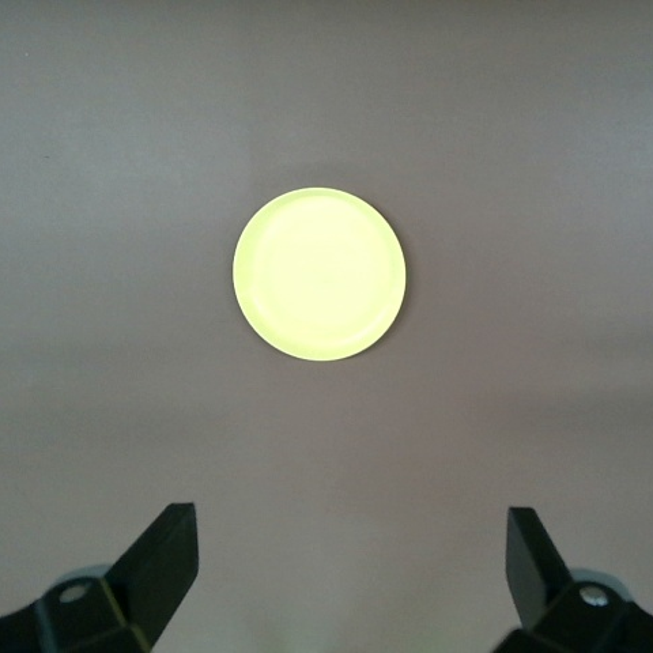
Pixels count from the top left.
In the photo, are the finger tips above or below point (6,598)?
Above.
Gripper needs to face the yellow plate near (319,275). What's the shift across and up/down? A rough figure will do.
7 cm left; 7 cm up.
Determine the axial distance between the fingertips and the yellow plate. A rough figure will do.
~42 cm.
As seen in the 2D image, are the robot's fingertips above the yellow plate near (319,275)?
No.
